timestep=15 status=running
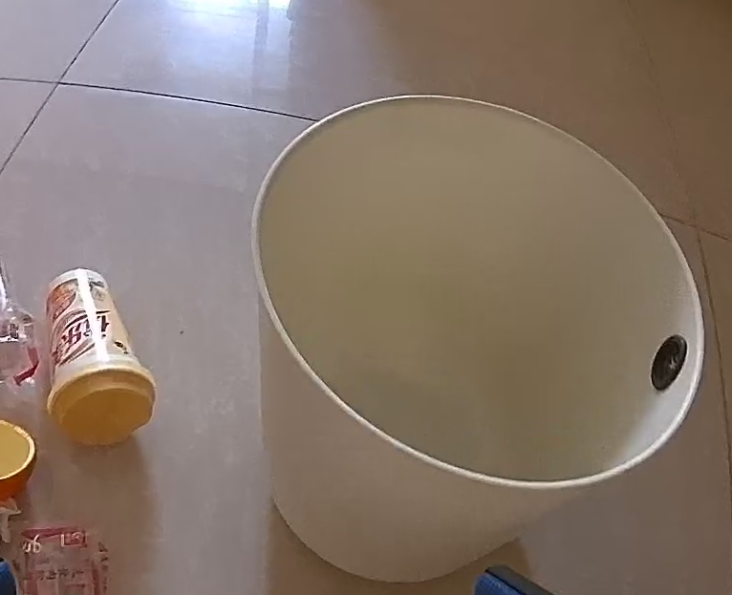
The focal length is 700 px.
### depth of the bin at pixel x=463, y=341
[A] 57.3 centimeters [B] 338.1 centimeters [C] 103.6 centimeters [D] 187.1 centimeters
A

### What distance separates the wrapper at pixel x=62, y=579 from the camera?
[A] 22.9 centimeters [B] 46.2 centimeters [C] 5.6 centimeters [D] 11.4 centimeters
B

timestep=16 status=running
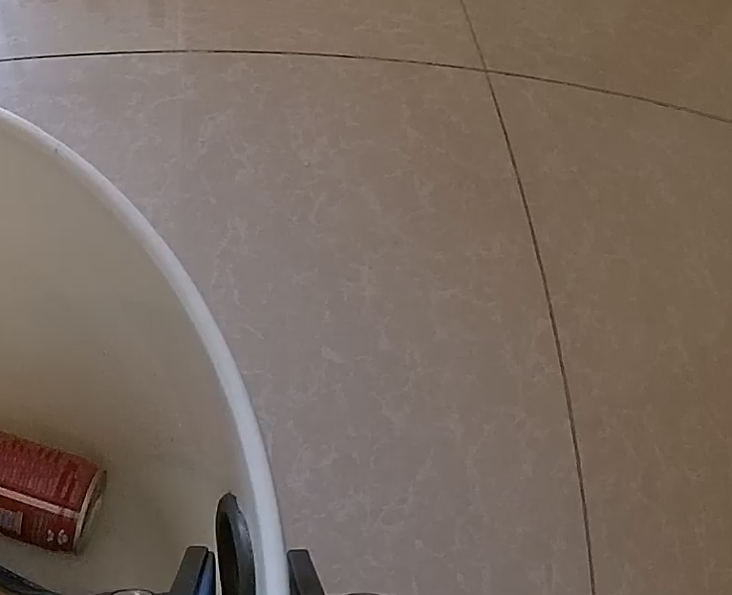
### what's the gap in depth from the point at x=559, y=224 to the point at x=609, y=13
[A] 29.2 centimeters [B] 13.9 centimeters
B

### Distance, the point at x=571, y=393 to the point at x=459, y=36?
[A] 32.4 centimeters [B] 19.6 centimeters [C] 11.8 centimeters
A

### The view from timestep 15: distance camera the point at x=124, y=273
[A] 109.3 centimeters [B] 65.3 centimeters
B

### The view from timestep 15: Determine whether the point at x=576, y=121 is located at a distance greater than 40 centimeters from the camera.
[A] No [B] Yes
B

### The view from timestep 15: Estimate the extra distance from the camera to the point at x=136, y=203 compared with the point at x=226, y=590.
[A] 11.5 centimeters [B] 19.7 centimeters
B

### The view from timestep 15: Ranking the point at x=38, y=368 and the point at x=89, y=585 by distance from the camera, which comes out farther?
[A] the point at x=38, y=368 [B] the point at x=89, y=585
A

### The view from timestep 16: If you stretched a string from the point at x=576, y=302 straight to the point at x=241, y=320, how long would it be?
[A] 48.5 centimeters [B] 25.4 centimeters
B

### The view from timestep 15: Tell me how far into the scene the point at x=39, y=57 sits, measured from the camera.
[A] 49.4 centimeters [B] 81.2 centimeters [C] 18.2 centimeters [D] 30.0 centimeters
B

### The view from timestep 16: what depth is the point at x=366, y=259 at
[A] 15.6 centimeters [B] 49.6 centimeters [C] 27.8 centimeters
B

